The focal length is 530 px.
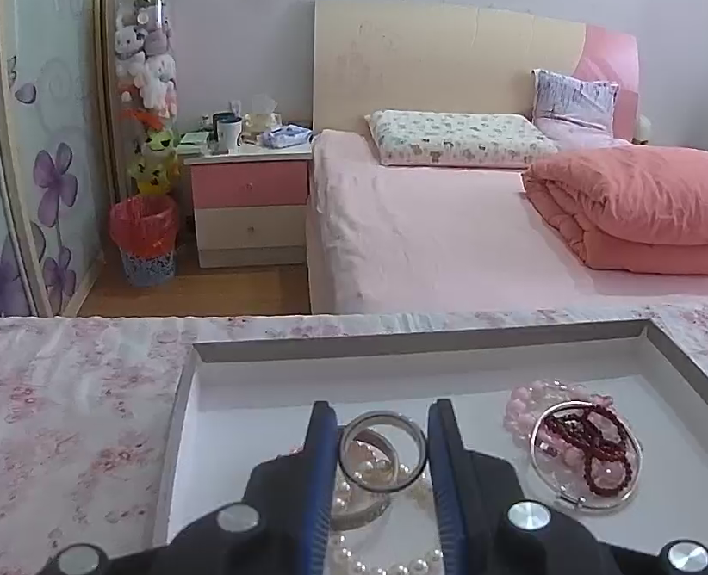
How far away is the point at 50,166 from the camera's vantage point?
151.6 centimetres

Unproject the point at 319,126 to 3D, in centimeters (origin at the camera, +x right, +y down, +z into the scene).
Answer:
(-14.5, -65.0, 206.6)

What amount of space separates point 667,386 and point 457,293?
739mm

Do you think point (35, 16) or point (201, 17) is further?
point (201, 17)

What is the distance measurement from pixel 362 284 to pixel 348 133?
1.17 metres

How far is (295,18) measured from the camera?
6.330 feet

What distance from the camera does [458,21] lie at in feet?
6.35

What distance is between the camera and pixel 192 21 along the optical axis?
73.92 inches

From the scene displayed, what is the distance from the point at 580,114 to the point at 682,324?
188.7cm

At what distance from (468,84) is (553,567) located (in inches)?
87.33

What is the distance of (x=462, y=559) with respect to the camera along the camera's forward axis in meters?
0.07

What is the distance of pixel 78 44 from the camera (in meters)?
1.63

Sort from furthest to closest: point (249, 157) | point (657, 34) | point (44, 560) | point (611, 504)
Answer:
point (657, 34), point (249, 157), point (611, 504), point (44, 560)

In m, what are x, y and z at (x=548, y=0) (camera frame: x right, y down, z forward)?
(0.836, -1.267, 1.966)

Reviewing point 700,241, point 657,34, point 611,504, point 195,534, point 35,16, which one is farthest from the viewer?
point 657,34

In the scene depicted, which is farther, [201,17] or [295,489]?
[201,17]

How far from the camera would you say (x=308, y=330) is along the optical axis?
0.39 metres

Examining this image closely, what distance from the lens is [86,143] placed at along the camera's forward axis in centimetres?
181.8

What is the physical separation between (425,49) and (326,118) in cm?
49.3

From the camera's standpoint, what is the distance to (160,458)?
0.900 feet

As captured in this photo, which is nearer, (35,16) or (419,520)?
(419,520)

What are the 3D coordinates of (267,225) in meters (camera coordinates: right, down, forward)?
(-0.326, -0.231, 1.968)

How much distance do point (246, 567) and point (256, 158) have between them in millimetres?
1869
